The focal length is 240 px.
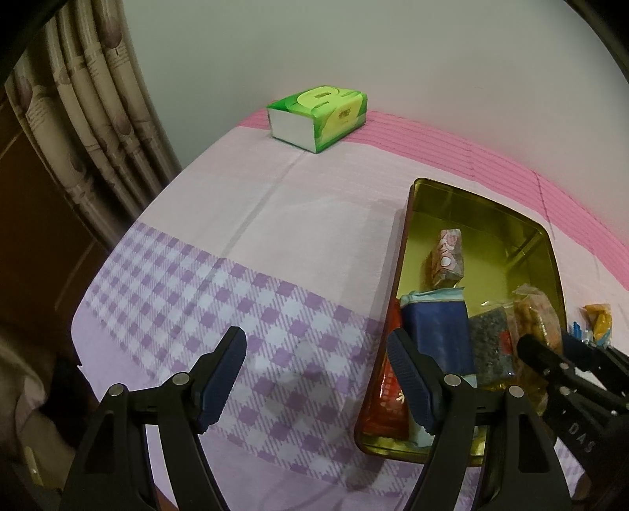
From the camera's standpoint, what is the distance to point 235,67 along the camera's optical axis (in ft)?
1.286

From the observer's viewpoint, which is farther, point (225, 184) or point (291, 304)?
point (225, 184)

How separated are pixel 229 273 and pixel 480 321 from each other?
21.9 centimetres

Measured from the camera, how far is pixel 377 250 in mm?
220

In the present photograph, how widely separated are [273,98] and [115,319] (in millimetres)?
521

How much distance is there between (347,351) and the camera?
173mm

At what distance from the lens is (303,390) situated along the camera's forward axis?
0.158 meters

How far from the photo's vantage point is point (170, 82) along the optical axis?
0.464 metres

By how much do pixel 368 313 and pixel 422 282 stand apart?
0.059 metres

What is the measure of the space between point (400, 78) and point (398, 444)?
497mm

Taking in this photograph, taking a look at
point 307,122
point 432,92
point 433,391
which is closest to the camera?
point 433,391

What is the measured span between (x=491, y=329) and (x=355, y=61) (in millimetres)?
455

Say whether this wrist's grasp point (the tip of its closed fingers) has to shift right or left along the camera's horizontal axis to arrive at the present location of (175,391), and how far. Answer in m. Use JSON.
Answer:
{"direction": "left", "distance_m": 0.046}

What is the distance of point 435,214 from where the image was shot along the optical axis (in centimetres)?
23.5

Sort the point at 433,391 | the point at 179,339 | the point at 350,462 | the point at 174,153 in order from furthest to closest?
the point at 174,153
the point at 179,339
the point at 350,462
the point at 433,391

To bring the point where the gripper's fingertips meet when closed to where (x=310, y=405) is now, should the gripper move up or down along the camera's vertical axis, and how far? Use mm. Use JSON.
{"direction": "down", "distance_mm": 65}

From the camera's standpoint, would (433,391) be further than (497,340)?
No

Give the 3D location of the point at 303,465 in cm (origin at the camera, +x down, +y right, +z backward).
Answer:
(14.2, -0.9, -12.8)

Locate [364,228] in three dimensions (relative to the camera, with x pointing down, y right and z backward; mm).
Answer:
(-37, 48, -234)

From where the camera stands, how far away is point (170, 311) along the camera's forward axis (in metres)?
0.196

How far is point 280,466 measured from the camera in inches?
5.00

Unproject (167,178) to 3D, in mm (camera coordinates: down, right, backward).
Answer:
(-339, -576, -765)

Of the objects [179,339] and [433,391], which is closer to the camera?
[433,391]

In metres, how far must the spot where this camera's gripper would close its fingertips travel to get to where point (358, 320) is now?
0.065

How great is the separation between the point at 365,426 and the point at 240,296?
14.4 cm

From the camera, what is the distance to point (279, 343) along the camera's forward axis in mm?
176

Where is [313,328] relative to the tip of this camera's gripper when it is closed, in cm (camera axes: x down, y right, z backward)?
(1.3, -0.1, -5.2)
